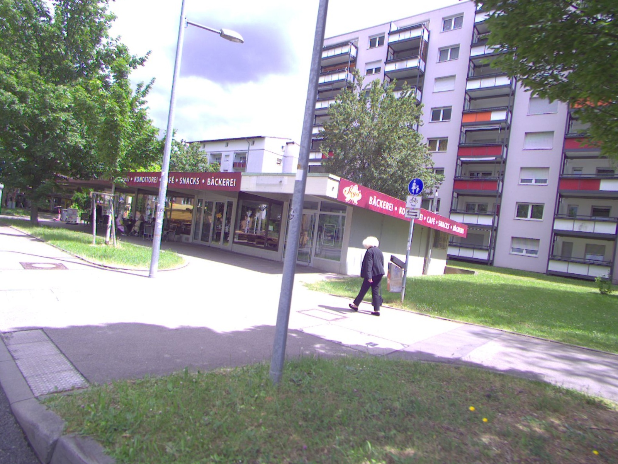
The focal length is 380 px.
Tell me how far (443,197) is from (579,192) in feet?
36.2

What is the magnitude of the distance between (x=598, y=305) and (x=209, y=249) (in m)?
16.8

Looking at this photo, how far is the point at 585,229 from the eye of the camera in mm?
24939

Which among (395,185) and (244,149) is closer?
(395,185)

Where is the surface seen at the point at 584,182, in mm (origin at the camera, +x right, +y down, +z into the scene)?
(18848, -3257, 25196)

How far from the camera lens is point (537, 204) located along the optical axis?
29683 mm

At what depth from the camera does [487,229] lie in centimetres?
3038

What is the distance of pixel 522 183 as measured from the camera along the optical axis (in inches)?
1202

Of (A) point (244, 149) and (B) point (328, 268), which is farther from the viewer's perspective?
(A) point (244, 149)

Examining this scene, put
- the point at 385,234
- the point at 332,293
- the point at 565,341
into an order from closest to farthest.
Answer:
the point at 565,341 → the point at 332,293 → the point at 385,234

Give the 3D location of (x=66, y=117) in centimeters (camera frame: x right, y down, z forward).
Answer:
(-1160, -525, 1906)

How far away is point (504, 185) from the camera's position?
31.1 metres

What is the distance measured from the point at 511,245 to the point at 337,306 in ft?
89.6

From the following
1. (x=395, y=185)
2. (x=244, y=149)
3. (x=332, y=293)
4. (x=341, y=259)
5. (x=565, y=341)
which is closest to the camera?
(x=565, y=341)

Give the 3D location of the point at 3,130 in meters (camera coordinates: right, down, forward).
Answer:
(-14.97, -4.79, 19.67)

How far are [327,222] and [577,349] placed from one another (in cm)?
1325

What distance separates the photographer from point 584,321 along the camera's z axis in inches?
362

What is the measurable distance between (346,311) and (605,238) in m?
26.3

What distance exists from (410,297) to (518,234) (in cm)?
2453

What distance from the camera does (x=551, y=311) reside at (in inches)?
406

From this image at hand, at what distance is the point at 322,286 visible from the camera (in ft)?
37.0

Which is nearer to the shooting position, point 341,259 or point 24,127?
point 341,259

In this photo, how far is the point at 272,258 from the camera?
17986mm
